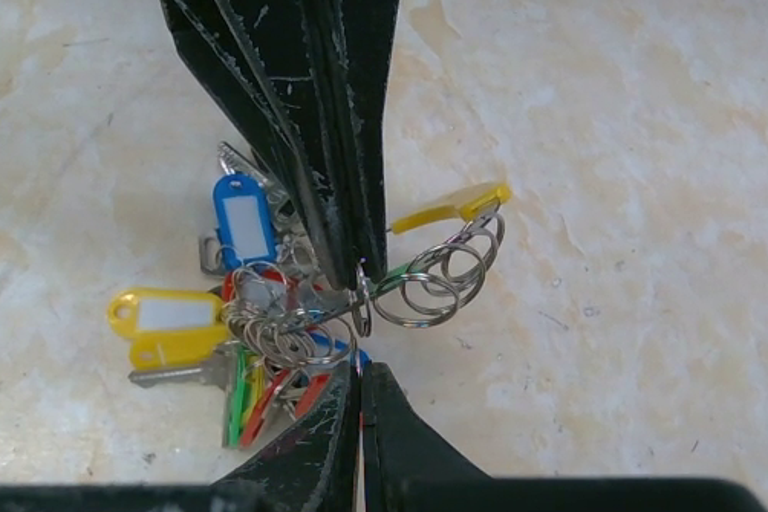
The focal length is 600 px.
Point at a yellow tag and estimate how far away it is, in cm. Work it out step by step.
Pixel: (138, 312)
Endpoints: (107, 313), (218, 313)
Apparent size = 218 − 107 = 111 px
Actual size ≈ 4.4 cm
Depth = focal length × actual size / apparent size = 600 × 4.4 / 111 = 23.8 cm
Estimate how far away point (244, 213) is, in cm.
25.9
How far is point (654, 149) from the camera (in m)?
0.380
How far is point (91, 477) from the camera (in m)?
0.226
